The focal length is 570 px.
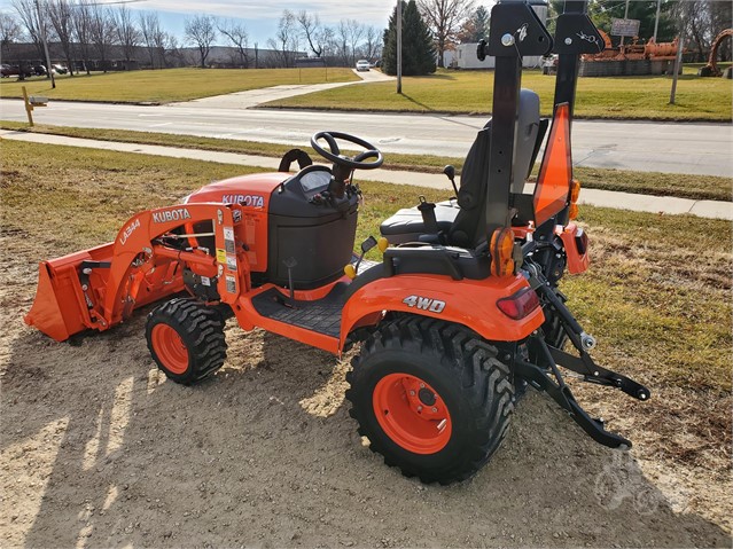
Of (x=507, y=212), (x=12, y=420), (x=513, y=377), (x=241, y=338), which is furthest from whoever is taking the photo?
(x=241, y=338)

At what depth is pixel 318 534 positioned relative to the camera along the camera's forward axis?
2549 mm

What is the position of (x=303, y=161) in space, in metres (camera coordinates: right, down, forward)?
(-0.45, -0.81, 4.11)

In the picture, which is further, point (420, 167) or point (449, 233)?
point (420, 167)

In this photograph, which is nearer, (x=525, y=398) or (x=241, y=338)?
(x=525, y=398)

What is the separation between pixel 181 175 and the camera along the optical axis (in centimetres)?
1002

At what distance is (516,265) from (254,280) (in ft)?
6.18

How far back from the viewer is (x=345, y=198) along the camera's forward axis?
373cm

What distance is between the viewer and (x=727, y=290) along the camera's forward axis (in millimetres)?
4879

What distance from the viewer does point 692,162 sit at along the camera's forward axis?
410 inches

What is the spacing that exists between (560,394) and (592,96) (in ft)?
68.2

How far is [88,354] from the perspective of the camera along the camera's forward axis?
414cm

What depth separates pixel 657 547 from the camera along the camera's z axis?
244 centimetres

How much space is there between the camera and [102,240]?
21.7 feet

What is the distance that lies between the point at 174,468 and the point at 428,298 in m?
1.60

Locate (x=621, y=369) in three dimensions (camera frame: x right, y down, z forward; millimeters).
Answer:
(1656, 619, 3734)

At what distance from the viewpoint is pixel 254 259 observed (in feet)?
12.2

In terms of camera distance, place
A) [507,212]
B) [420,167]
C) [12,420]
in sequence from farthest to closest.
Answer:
[420,167] > [12,420] > [507,212]

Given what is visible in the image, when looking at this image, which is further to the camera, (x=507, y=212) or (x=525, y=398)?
(x=525, y=398)

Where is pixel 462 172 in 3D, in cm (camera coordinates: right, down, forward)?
(46, -48, 272)

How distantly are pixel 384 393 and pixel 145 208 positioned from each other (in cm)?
611

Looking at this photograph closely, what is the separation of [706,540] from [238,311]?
2.69 metres

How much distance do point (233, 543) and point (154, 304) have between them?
2.86m
